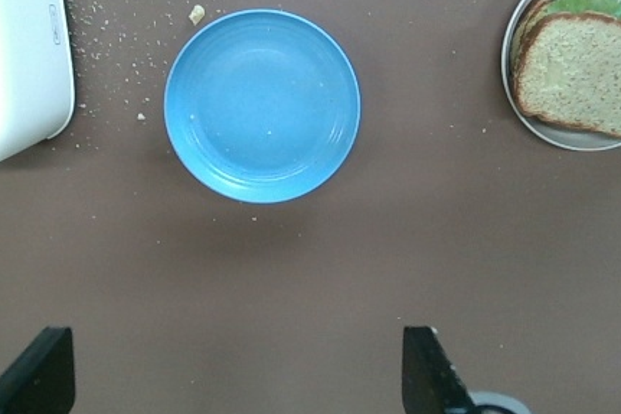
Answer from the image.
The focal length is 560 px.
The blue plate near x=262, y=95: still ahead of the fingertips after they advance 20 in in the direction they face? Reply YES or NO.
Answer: NO
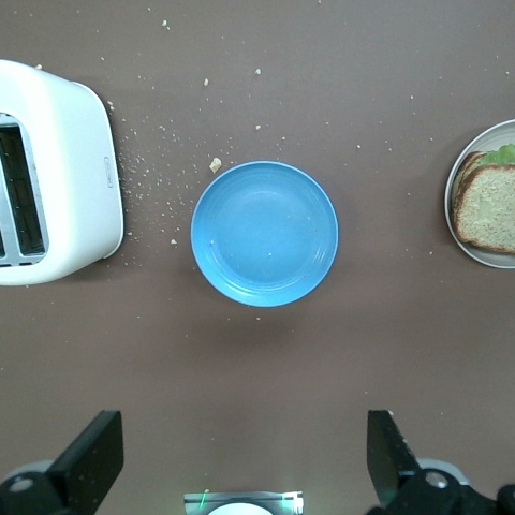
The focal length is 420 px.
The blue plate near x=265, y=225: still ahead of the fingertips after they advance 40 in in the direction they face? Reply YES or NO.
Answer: NO
